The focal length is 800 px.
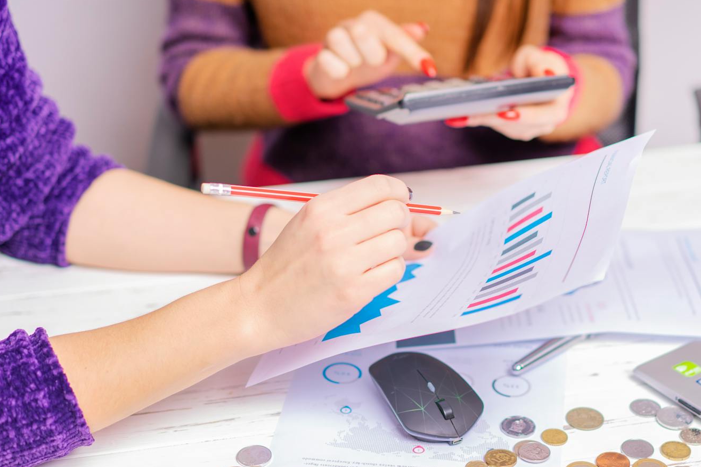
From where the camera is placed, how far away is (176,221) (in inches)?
34.8

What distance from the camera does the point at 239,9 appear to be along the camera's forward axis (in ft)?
4.35

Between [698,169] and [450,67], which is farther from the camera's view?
[450,67]

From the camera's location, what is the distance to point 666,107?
84.7 inches

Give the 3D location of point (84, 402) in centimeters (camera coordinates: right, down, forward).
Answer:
(-19, 12, 58)

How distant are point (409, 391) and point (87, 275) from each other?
43 cm

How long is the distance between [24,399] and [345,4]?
34.1 inches

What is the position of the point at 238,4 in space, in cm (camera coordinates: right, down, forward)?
(-18, -37, 132)

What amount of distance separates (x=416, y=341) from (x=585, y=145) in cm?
65

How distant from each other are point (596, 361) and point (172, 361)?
0.36 meters

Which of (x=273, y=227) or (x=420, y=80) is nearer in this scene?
(x=273, y=227)

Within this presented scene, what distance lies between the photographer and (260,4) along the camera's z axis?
1310 mm

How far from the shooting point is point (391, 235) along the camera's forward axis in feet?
1.97

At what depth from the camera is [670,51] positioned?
6.79 ft

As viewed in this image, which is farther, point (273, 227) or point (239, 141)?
point (239, 141)

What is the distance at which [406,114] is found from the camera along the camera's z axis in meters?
0.85

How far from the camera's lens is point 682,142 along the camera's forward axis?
7.23ft

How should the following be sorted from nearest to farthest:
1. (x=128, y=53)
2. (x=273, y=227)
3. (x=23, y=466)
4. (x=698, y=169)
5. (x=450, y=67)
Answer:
(x=23, y=466) < (x=273, y=227) < (x=698, y=169) < (x=450, y=67) < (x=128, y=53)

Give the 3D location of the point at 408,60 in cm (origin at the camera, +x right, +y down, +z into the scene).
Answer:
(7, -21, 98)

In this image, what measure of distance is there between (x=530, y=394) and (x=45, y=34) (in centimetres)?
152

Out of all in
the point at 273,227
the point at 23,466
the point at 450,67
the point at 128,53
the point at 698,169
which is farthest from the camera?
the point at 128,53

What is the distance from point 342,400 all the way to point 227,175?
5.17 ft

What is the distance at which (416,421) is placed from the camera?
0.61m
